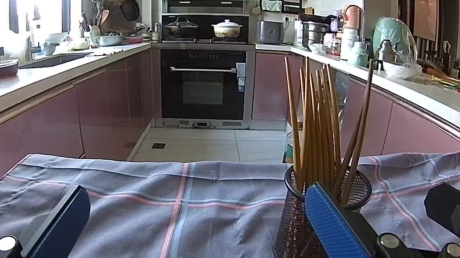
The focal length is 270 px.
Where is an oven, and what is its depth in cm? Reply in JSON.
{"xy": [206, 82], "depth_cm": 236.6}
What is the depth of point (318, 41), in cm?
191.7
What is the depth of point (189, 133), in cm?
238.4
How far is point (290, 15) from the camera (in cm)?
259.8
